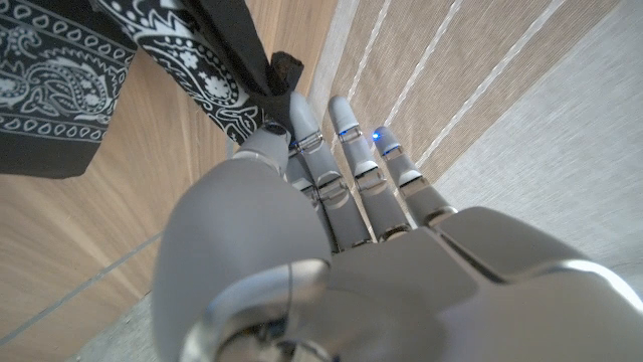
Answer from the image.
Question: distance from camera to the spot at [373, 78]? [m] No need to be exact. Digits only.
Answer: 0.47

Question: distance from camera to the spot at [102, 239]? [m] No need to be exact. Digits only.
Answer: 0.35

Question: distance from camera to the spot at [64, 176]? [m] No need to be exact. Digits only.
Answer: 0.25

